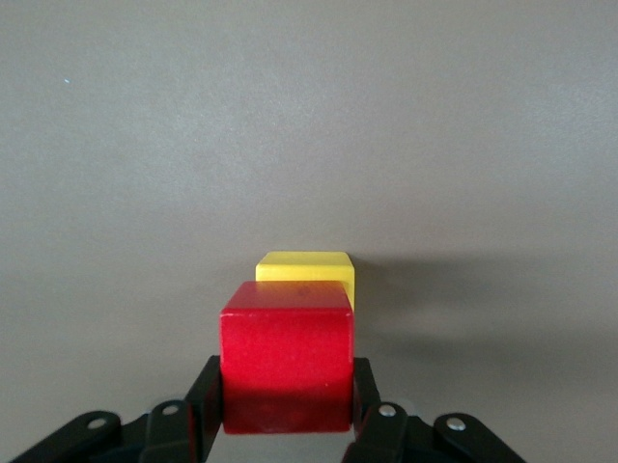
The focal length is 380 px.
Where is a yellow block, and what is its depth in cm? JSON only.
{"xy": [280, 265], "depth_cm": 19.0}
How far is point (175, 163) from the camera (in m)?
0.226
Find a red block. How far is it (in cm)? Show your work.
Location: (286, 330)
Opposite edges: (221, 357), (352, 357)
Apparent size = 352 - 221 = 131 px
Real size ≈ 4.9 cm
Depth = focal length × real size / apparent size = 380 × 4.9 / 131 = 14.2 cm
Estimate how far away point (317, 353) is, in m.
0.139
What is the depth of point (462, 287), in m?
0.231
